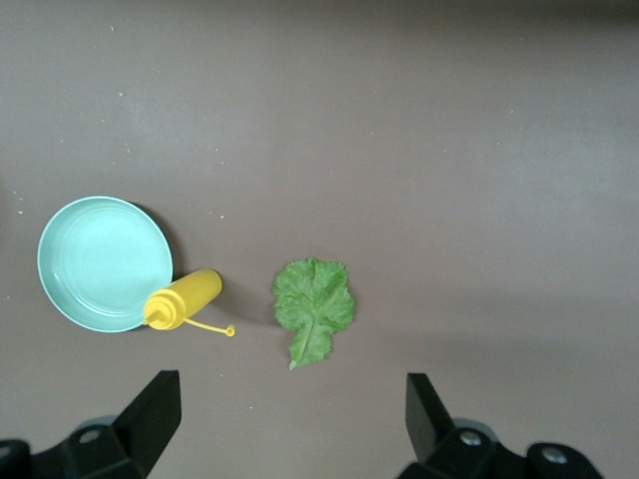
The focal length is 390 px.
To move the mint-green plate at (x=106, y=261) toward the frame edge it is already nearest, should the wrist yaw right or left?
Right
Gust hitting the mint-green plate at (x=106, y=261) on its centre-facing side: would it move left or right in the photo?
Left
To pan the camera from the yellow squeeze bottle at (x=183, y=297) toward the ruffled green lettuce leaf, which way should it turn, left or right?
Right
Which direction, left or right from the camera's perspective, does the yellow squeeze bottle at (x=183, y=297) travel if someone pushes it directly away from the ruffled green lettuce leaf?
Left
